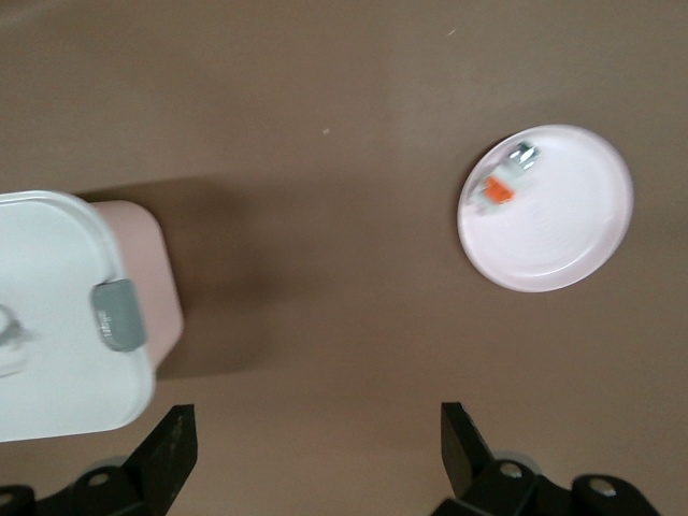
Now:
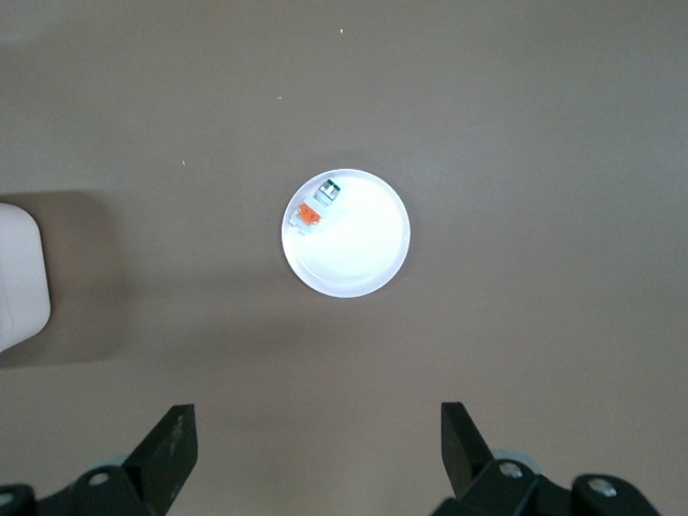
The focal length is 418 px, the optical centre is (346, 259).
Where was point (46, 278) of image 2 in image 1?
[174, 282]
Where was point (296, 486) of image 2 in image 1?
hidden
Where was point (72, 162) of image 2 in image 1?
[190, 141]
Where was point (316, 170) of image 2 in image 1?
[503, 129]
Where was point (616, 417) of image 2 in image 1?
out of view
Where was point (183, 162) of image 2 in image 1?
[328, 131]
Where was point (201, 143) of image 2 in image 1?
[350, 103]
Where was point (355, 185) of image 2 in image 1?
[557, 146]
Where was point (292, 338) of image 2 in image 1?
[467, 339]
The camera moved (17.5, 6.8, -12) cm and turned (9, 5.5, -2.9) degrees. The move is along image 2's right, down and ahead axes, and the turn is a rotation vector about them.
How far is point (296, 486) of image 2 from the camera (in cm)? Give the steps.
Same point in image 1: hidden, so can't triangulate
Depth ≈ 65.2 cm
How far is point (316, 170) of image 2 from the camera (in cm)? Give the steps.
Same point in image 1: (503, 129)
Lens distortion: small
Corrected for the turn = (503, 129) rotated by (-9, -5.5, 2.9) degrees = (459, 208)
Parallax in x = 459 - 316 = 143 px
Pixels from centre = 459 - 346 = 113 px
Depth = (focal length · move right - pixels from centre · move ahead) / parallax = (418 · 17.5 - 113 · (-12)) / 143 = (7315 - (-1356)) / 143 = 8671 / 143 = 60.6 cm
